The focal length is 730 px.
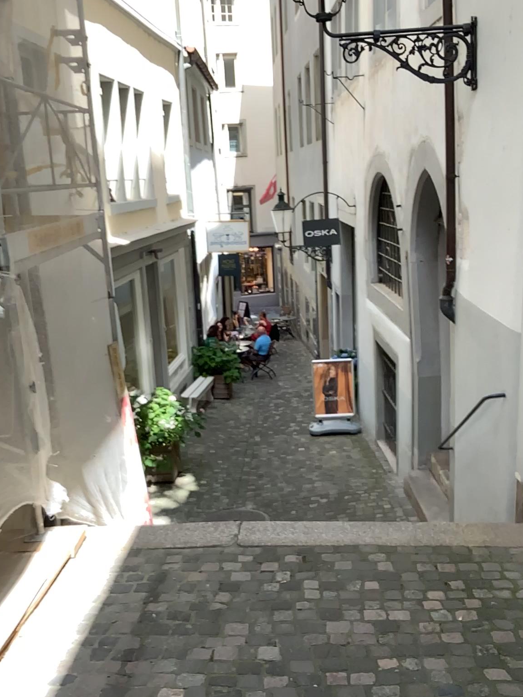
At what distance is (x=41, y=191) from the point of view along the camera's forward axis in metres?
4.40

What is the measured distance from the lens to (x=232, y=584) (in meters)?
3.49

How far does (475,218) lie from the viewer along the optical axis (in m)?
4.71

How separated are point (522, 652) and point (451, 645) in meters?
0.26

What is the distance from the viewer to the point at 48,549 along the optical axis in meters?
3.96

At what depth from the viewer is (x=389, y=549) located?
3829mm

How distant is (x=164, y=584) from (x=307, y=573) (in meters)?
0.70

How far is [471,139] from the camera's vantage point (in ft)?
15.4

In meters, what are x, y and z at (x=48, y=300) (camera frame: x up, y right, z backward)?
(0.29, -1.30, -4.52)

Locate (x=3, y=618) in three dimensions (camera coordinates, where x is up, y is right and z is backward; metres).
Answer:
(-1.17, -1.12, -3.17)

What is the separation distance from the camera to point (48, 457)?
429cm

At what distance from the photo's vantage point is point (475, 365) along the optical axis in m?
4.84

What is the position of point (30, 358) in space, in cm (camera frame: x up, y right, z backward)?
(-6, -123, -395)

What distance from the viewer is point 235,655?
278 cm

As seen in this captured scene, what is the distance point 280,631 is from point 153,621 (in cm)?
55
